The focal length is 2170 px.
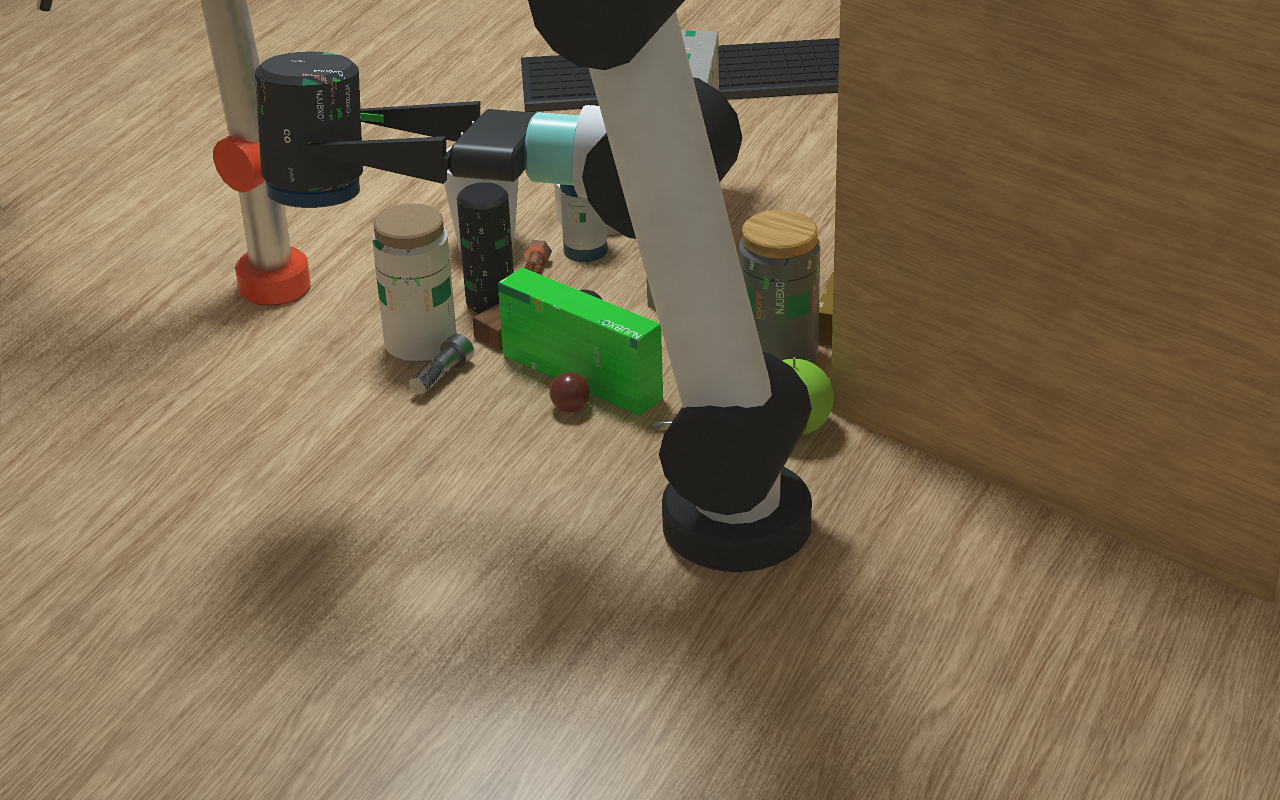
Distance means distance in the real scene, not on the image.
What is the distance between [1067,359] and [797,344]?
338 millimetres

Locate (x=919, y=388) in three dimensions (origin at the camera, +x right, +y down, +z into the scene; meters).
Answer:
(0.261, -0.011, 2.026)

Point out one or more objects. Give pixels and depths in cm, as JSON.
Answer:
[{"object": "can", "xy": [484, 242], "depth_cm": 223.2}, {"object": "jar", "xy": [413, 281], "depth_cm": 215.5}]

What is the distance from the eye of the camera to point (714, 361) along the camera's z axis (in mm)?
1835

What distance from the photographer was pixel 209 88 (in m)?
2.75

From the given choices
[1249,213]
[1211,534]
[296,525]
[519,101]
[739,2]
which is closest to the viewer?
[1249,213]

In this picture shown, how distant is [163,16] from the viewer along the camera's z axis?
2.94 m

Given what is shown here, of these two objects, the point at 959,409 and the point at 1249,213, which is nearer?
the point at 1249,213

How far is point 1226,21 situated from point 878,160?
38.0 centimetres

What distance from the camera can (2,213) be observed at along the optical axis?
2499 mm

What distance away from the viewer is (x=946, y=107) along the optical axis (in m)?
1.85

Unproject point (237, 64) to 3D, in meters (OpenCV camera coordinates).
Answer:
(-0.403, -0.336, 2.175)

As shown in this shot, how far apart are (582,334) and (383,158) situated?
0.35 metres

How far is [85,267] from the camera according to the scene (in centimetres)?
239.3

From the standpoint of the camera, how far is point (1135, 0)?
168.1 centimetres

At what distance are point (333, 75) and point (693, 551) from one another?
51.9cm

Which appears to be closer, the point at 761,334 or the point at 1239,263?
the point at 1239,263

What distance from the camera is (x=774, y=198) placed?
247.4 cm
